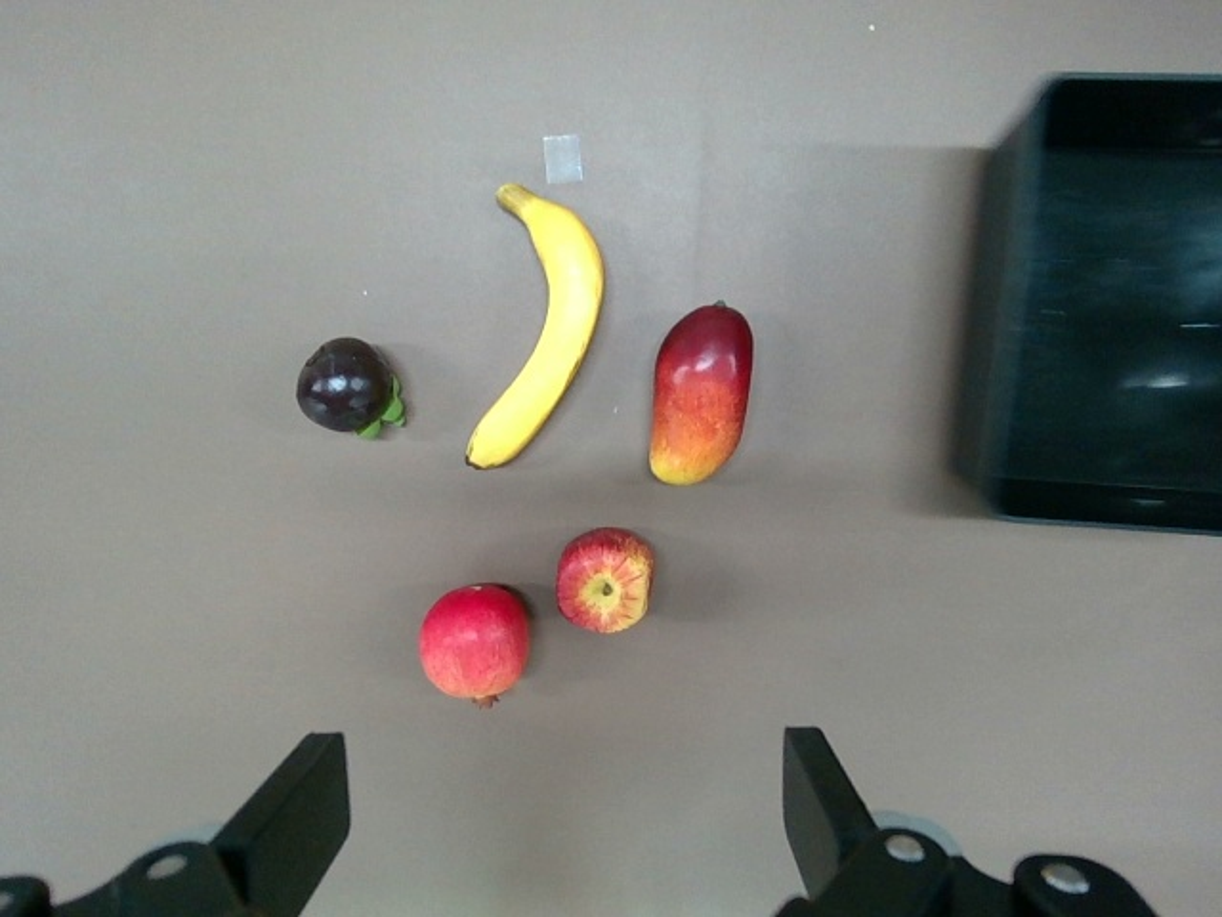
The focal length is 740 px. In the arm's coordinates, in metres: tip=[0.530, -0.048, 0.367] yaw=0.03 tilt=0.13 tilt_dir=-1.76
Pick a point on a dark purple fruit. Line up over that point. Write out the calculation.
Dark purple fruit: at (350, 390)
Where the gripper would land: (617, 440)
Error right in the image ~ -0.168 m
Error up in the image ~ 0.045 m
Image right, in the arm's axes = (cos(yaw), sin(yaw)) = (cos(0.03), sin(0.03)) = (1.000, 0.030)
Image up, in the arm's axes = (-sin(yaw), cos(yaw)) = (-0.030, 1.000)
Move = error right * image right + error up * image up = -0.168 * (1.000, 0.030) + 0.045 * (-0.030, 1.000) = (-0.169, 0.040) m
Goal = tip + move = (0.530, -0.048) + (-0.169, 0.040) = (0.361, -0.008) m
Distance to move = sqrt((-0.169)**2 + 0.040**2) = 0.174 m
Lined up to begin with (within 0.02 m)? 0.174 >= 0.02, so no
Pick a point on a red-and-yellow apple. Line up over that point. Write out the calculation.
Red-and-yellow apple: at (604, 572)
Where the gripper would land: (617, 440)
Error right in the image ~ -0.008 m
Error up in the image ~ -0.077 m
Image right, in the arm's axes = (cos(yaw), sin(yaw)) = (cos(0.03), sin(0.03)) = (1.000, 0.030)
Image up, in the arm's axes = (-sin(yaw), cos(yaw)) = (-0.030, 1.000)
Move = error right * image right + error up * image up = -0.008 * (1.000, 0.030) + (-0.077) * (-0.030, 1.000) = (-0.006, -0.077) m
Goal = tip + move = (0.530, -0.048) + (-0.006, -0.077) = (0.524, -0.125) m
Distance to move = sqrt((-0.006)**2 + (-0.077)**2) = 0.077 m
Lined up to begin with (within 0.02 m)? 0.077 >= 0.02, so no
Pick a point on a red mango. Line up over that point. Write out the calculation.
Red mango: at (701, 371)
Where the gripper would land: (617, 440)
Error right in the image ~ 0.056 m
Error up in the image ~ 0.053 m
Image right, in the arm's axes = (cos(yaw), sin(yaw)) = (cos(0.03), sin(0.03)) = (1.000, 0.030)
Image up, in the arm's axes = (-sin(yaw), cos(yaw)) = (-0.030, 1.000)
Move = error right * image right + error up * image up = 0.056 * (1.000, 0.030) + 0.053 * (-0.030, 1.000) = (0.054, 0.055) m
Goal = tip + move = (0.530, -0.048) + (0.054, 0.055) = (0.584, 0.007) m
Distance to move = sqrt(0.054**2 + 0.055**2) = 0.077 m
Lined up to begin with (within 0.02 m)? 0.077 >= 0.02, so no
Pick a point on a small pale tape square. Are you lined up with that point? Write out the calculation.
Small pale tape square: at (562, 151)
Where the gripper would land: (617, 440)
Error right in the image ~ -0.032 m
Error up in the image ~ 0.195 m
Image right, in the arm's axes = (cos(yaw), sin(yaw)) = (cos(0.03), sin(0.03)) = (1.000, 0.030)
Image up, in the arm's axes = (-sin(yaw), cos(yaw)) = (-0.030, 1.000)
Move = error right * image right + error up * image up = -0.032 * (1.000, 0.030) + 0.195 * (-0.030, 1.000) = (-0.038, 0.194) m
Goal = tip + move = (0.530, -0.048) + (-0.038, 0.194) = (0.492, 0.146) m
Distance to move = sqrt((-0.038)**2 + 0.194**2) = 0.198 m
Lined up (within 0.02 m)? 0.198 >= 0.02, so no
